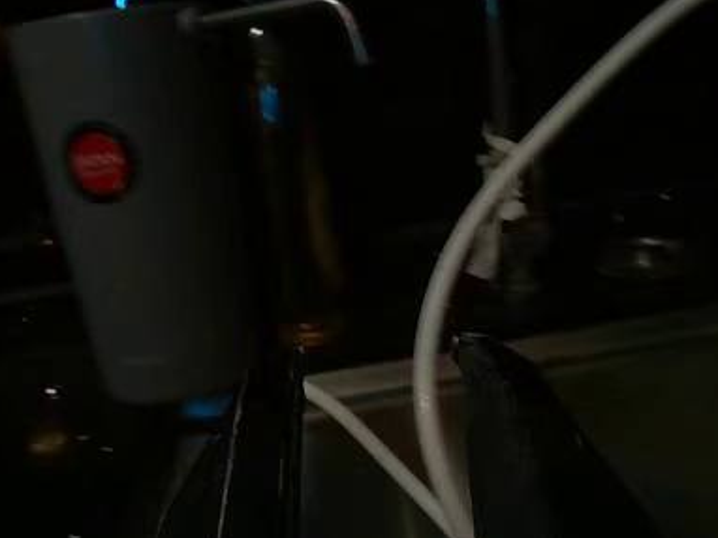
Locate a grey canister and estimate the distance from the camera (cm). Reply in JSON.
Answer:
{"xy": [145, 228], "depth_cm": 43.6}

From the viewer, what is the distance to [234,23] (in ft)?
1.406

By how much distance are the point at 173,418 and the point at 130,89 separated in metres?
0.207

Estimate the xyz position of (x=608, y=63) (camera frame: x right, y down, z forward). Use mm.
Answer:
(128, -107, 394)

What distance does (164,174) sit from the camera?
1.415ft

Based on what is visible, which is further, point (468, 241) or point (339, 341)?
point (339, 341)

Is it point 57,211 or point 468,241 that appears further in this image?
point 57,211

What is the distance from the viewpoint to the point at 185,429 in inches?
18.55

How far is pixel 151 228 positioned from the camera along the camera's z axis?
0.436m

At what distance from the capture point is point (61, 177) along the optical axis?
0.434m

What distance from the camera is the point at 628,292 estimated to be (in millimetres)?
501

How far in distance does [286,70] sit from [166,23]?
0.092 metres

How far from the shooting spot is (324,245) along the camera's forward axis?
0.528 meters

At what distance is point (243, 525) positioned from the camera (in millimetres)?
70

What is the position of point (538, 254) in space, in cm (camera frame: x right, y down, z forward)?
(12.1, -1.1, 52.2)

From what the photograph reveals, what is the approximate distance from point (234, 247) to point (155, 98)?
10.2cm

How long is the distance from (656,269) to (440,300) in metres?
0.253
